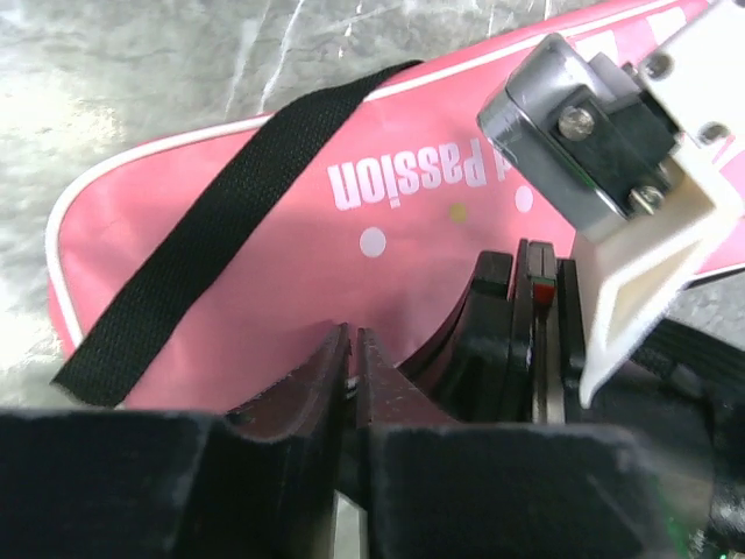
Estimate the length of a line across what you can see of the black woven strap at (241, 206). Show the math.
Real span ≈ 14.0 cm
Edge pixels: (74, 396), (350, 83)
Span in pixels = √((350 − 74)² + (396 − 83)²) = 417 px
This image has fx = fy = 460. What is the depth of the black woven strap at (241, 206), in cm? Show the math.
Distance from the camera = focal length × real span ÷ span in pixels = 460 × 14.0 ÷ 417 = 15.4 cm
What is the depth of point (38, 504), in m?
0.030
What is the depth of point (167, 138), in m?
0.154
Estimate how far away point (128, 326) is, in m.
0.142
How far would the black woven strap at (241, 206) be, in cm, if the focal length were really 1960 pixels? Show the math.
Distance from the camera = focal length × real span ÷ span in pixels = 1960 × 14.0 ÷ 417 = 65.8 cm
